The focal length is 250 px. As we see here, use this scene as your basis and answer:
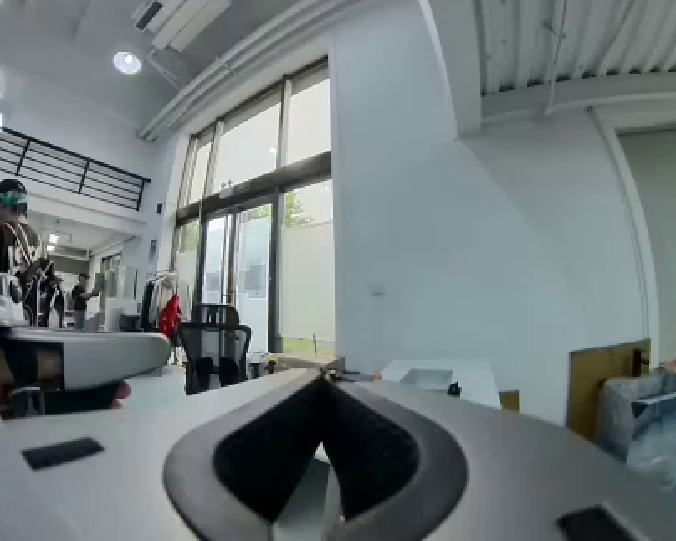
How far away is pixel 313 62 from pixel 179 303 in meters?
4.190

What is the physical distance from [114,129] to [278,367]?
19.991 feet

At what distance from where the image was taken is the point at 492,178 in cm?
163.8

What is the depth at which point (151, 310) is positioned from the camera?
3137 mm

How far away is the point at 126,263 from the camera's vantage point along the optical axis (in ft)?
15.722

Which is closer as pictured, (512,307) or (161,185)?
(512,307)

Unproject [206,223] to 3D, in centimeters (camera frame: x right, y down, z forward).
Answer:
(-211.9, -72.9, 371.3)

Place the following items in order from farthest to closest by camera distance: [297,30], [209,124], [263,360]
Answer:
1. [209,124]
2. [297,30]
3. [263,360]

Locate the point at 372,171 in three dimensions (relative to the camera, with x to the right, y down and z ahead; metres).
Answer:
(0.311, -0.866, 2.114)

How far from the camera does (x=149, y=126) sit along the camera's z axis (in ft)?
13.878

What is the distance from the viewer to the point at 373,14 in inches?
88.71

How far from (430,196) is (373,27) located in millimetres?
2372

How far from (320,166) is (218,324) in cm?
199.0

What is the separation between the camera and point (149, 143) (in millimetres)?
4636

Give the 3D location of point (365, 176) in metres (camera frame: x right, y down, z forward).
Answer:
(0.252, -0.826, 2.136)

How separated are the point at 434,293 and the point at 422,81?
193.0 cm

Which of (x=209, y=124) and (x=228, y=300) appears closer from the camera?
(x=228, y=300)

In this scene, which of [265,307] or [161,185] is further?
[161,185]

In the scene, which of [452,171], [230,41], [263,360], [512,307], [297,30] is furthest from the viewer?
[230,41]

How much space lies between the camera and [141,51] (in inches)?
112.29

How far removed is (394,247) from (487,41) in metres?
1.599

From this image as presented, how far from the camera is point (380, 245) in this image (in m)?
2.019

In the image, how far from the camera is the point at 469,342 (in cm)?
164.5
